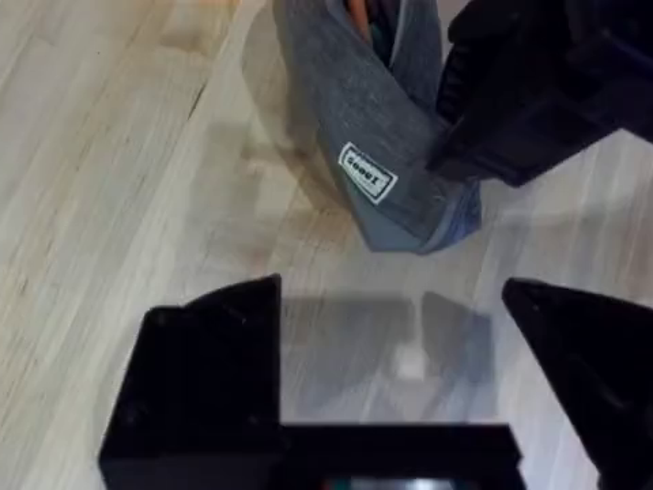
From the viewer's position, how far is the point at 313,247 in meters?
0.338

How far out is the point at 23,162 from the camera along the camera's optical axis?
0.333m

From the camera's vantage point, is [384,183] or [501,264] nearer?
[384,183]

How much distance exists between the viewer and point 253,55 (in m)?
0.367

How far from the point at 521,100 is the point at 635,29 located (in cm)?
3.9

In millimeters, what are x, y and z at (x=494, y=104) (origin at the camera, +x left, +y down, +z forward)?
(-68, -57, 209)

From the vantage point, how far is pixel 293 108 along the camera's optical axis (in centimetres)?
36.0

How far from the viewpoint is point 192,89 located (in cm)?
35.6

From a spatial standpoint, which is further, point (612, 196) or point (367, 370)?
point (612, 196)

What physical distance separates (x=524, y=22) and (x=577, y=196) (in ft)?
0.628

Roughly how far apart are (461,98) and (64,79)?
0.278 m

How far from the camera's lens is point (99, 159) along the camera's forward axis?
1.110 ft

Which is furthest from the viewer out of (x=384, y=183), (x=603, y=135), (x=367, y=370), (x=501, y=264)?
(x=501, y=264)

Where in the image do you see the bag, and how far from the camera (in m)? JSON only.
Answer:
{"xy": [374, 150], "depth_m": 0.284}

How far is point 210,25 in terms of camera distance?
1.211ft

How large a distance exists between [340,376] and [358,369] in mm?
12

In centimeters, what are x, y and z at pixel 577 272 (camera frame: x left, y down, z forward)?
(-16.8, 1.9, 35.1)

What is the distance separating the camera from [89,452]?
29.6 cm
